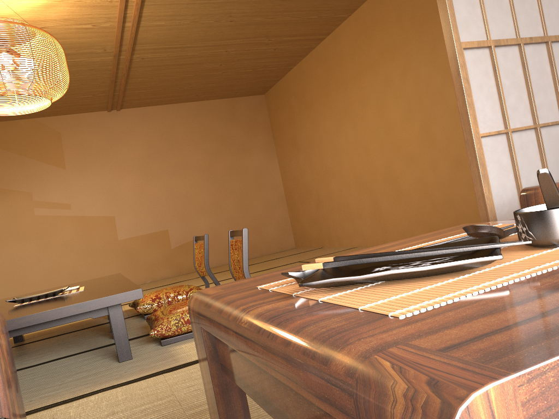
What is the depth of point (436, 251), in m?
0.494
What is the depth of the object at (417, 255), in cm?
47.5
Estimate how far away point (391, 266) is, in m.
0.472
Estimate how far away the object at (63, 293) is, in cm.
318.6
